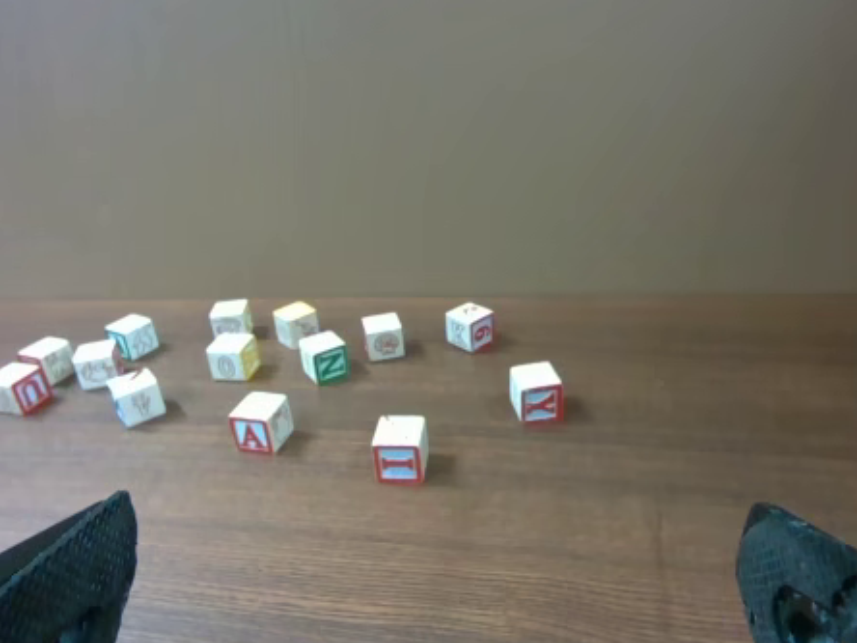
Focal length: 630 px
> What's the spacing between the jaw tips and the animal-marked cube at column 398, row 443? A rough figure will do. Write numbers in words.
Twenty-nine centimetres
